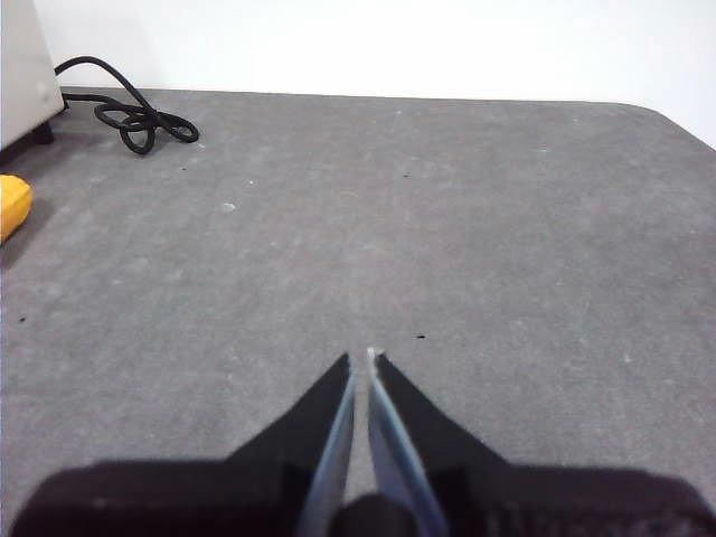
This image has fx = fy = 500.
Question: is the camera less than 1000 mm away from the spot at (x=75, y=131)
Answer yes or no.
Answer: Yes

Question: I want to know how far the spot at (x=618, y=407) is from the camera.
Answer: 271 mm

Question: Estimate how far from the lens the spot at (x=57, y=379) is.
Answer: 274 mm

